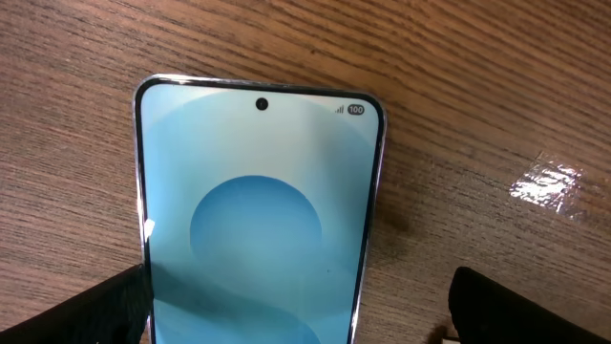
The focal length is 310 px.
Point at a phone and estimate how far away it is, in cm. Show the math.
Pixel: (260, 152)
Opposite edges: (138, 209), (372, 209)
Size in the image = 372 - 138 = 234 px
Physical size ≈ 7.4 cm
Depth = focal length × physical size / size in the image = 310 × 7.4 / 234 = 9.8 cm
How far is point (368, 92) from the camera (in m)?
0.094
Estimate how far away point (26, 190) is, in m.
0.095
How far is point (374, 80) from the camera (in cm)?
9.4
